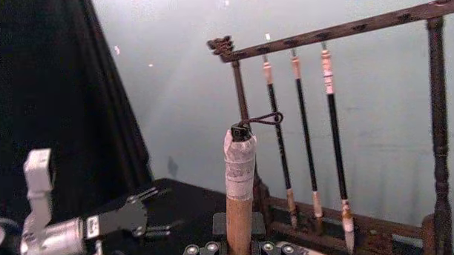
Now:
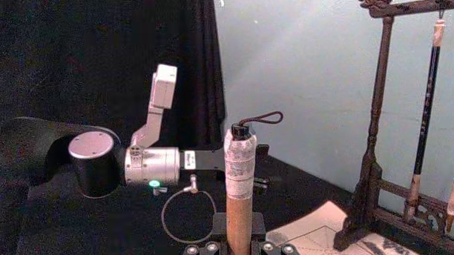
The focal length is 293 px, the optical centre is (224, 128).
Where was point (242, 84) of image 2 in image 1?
[155, 123]
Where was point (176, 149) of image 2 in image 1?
[77, 220]
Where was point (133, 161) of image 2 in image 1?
[30, 247]
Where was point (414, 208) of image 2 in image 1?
[295, 216]
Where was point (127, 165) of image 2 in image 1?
[24, 253]
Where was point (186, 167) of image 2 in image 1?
[89, 235]
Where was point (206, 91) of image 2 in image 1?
[123, 137]
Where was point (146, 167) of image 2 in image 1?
[46, 249]
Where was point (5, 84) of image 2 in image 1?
out of view
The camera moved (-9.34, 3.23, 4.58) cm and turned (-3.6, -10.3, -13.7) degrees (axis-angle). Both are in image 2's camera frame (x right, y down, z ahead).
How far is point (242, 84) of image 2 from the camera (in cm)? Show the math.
In image 1: (155, 123)
Lens distortion: small
Without the rotation = (155, 123) rotated by (3.6, 10.3, 13.7) degrees = (213, 95)
Parallax in x = 213 - 242 = -29 px
Pixels from centre = 213 - 224 = -11 px
Depth = (focal length · move right - pixels from centre · move ahead) / parallax = (293 · (-9.34) - (-11) · 4.58) / (-29) = (-2736.62 - (-50.38)) / (-29) = -2686.24 / (-29) = 92.6 cm
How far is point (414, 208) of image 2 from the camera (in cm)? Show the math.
In image 1: (295, 216)
Lens distortion: small
Without the rotation = (295, 216) rotated by (3.6, 10.3, 13.7) degrees = (329, 222)
Parallax in x = 329 - 414 = -85 px
Pixels from centre = 329 - 224 = 105 px
Depth = (focal length · move right - pixels from centre · move ahead) / parallax = (293 · (-9.34) - 105 · 4.58) / (-85) = (-2736.62 - 480.9) / (-85) = -3217.52 / (-85) = 37.9 cm
